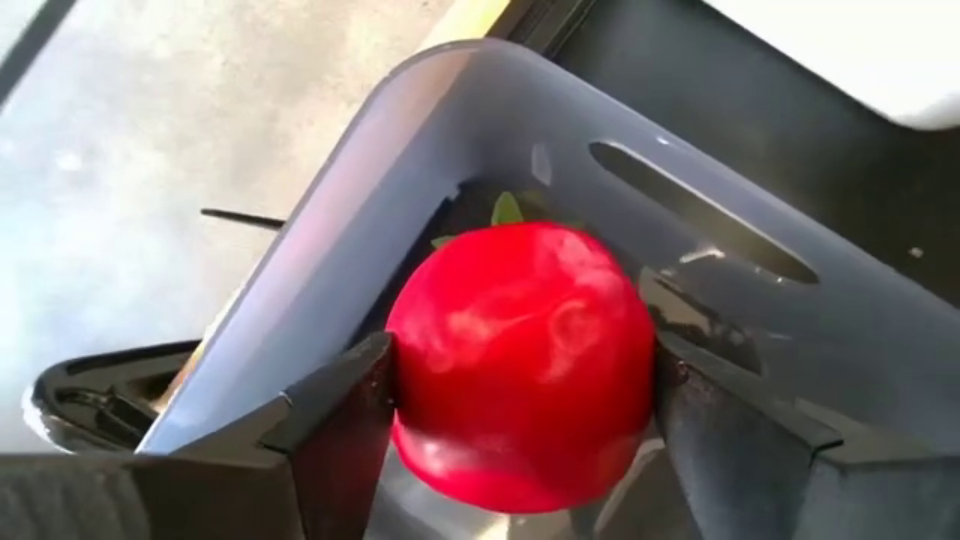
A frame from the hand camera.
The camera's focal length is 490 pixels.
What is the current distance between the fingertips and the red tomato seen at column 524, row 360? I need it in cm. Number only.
2.1
